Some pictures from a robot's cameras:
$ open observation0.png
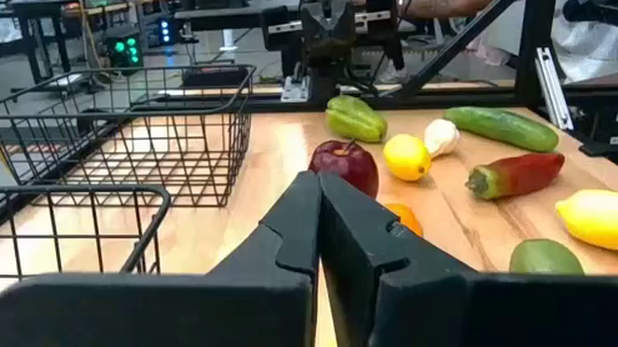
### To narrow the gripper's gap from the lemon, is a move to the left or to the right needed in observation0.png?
right

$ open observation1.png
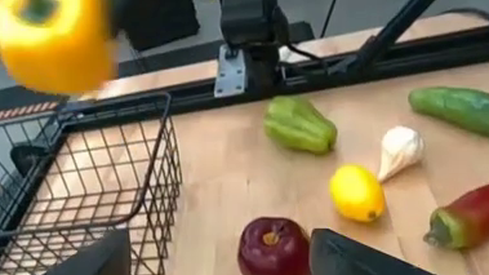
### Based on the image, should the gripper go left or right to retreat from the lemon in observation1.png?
left

